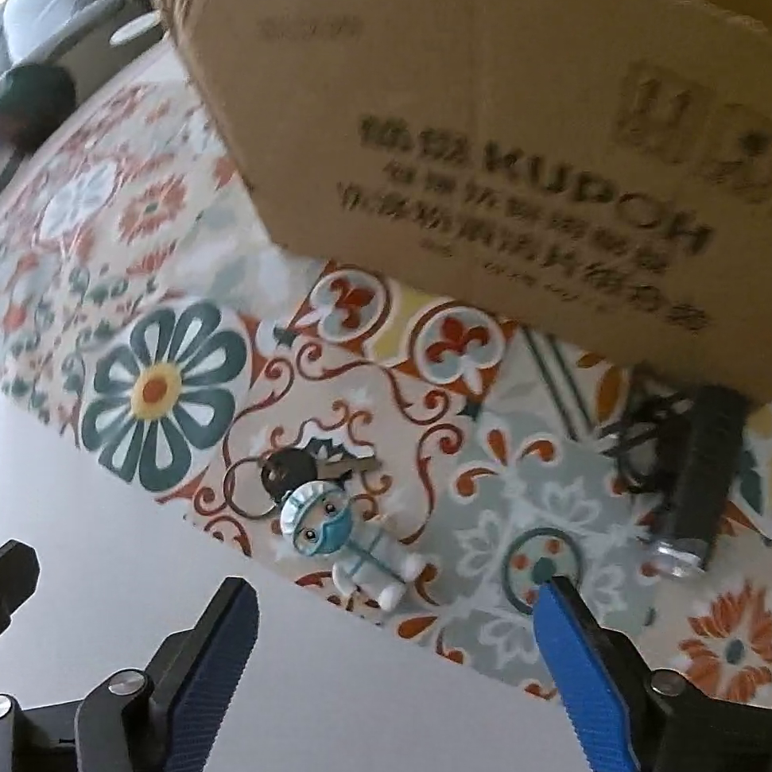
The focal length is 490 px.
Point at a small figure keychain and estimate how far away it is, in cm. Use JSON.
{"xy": [317, 520], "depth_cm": 15.6}
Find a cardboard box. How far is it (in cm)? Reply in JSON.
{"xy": [614, 132], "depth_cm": 8.8}
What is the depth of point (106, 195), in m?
0.260
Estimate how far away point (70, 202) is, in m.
0.267
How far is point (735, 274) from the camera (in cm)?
10.7
